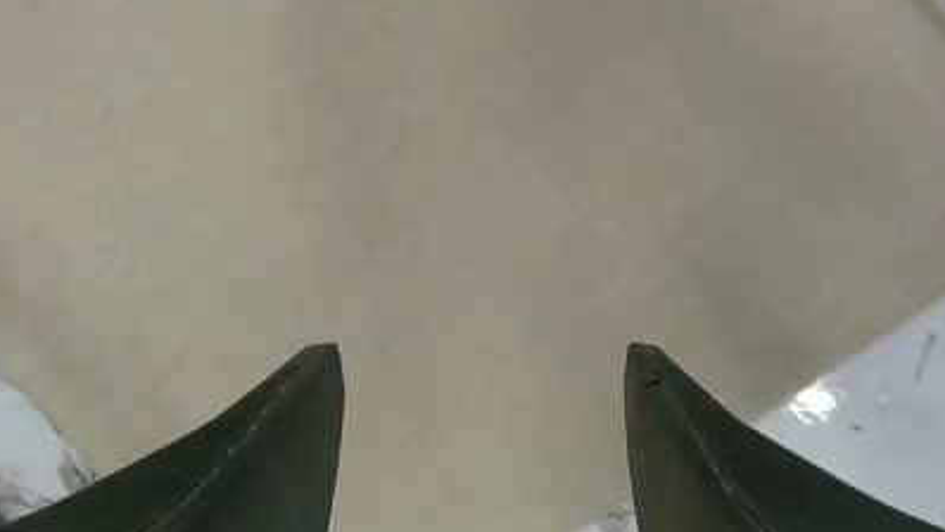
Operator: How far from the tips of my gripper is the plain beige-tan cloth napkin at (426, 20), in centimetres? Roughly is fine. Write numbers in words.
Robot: eleven centimetres
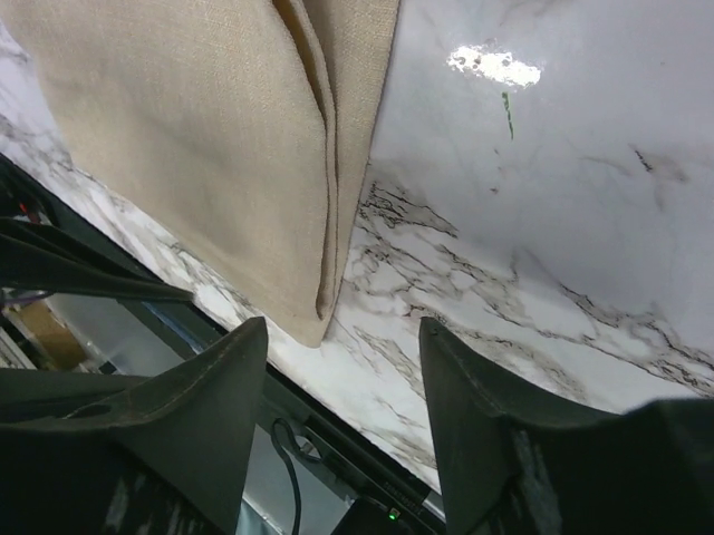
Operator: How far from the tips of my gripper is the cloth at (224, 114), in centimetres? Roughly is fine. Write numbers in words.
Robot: twelve centimetres
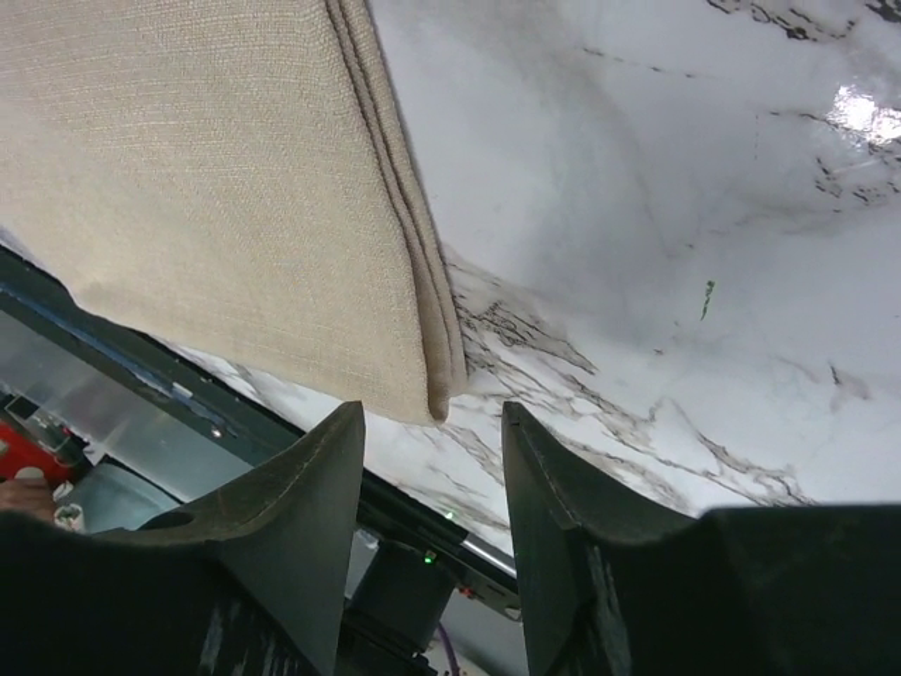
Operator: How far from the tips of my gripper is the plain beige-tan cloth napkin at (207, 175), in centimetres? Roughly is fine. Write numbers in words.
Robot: twelve centimetres
